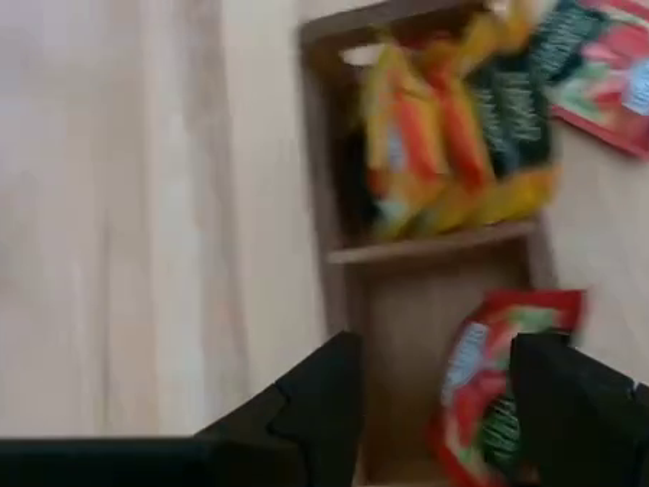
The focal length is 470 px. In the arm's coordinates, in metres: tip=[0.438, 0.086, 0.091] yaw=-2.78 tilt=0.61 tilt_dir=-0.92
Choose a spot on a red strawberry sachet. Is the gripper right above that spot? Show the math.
Red strawberry sachet: at (484, 398)
Going straight down, the gripper lands at: (452, 348)
Error right in the image: about 0.010 m
Error up in the image: about -0.016 m
Image right, in the arm's axes = (cos(yaw), sin(yaw)) = (cos(-2.78), sin(-2.78)) = (-0.935, -0.354)
Image up, in the arm's axes = (-sin(yaw), cos(yaw)) = (0.354, -0.935)
Move = error right * image right + error up * image up = 0.010 * (-0.935, -0.354) + (-0.016) * (0.354, -0.935) = (-0.015, 0.011) m
Target = tip + move = (0.438, 0.086) + (-0.015, 0.011) = (0.423, 0.097) m
Distance to move = sqrt((-0.015)^2 + 0.011^2) = 0.019 m
Lined up (within 0.02 m)? 0.019 < 0.02, so yes
